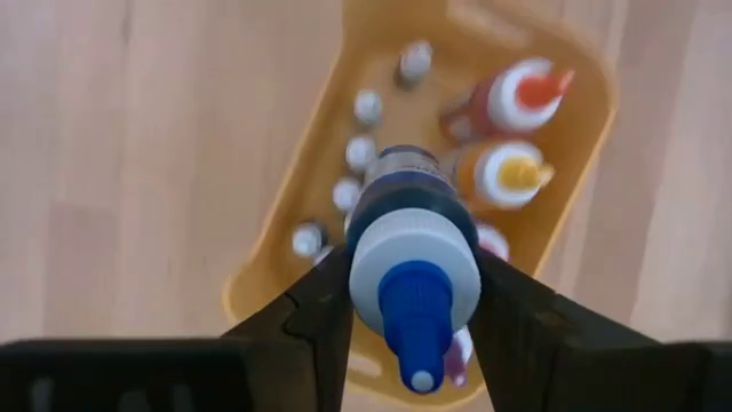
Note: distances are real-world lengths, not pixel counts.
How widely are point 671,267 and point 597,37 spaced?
6.98 inches

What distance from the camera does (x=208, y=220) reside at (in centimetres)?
25.7

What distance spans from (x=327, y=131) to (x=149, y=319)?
18.4cm

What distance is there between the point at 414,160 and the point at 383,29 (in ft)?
0.411

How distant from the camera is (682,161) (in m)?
0.266

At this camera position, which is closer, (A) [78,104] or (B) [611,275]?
(A) [78,104]

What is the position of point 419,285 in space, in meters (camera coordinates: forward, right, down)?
(0.074, 0.011, 0.016)

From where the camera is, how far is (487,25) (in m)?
0.192

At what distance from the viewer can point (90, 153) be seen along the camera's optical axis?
24.9 cm

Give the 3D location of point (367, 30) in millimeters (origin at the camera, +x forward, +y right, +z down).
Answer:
(213, 2, -100)

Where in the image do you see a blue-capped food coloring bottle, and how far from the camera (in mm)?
(413, 247), 80 mm

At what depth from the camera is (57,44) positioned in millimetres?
241

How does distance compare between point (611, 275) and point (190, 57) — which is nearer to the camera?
point (190, 57)

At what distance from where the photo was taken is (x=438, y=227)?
8.2 centimetres

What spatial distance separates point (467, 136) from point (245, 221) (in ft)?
0.514

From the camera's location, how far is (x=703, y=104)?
26.2cm

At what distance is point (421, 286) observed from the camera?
7.4cm

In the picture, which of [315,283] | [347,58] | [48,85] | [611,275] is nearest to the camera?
[315,283]
